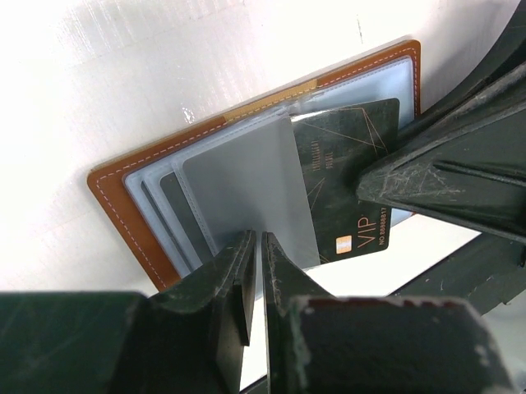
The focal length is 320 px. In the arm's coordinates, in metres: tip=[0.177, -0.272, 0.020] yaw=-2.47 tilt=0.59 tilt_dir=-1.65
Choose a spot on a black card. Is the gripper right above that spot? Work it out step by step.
Black card: pixel (340, 141)
Where the gripper would land: (247, 222)
Gap right in the picture: about 0.040 m
Gap up in the picture: about 0.039 m
Picture right, in the arm's axes = (cos(yaw), sin(yaw)) = (cos(-2.47), sin(-2.47)) = (-0.783, -0.622)
Picture up, in the arm's axes = (-sin(yaw), cos(yaw)) = (0.622, -0.783)
Move = gap right * picture right + gap up * picture up = 0.040 * (-0.783, -0.622) + 0.039 * (0.622, -0.783) = (-0.007, -0.055) m
Goal = tip + move = (0.177, -0.272) + (-0.007, -0.055) = (0.170, -0.327) m
Length of the move = sqrt((-0.007)^2 + (-0.055)^2) = 0.055 m
Lined up (within 0.02 m)? 0.055 >= 0.02, so no
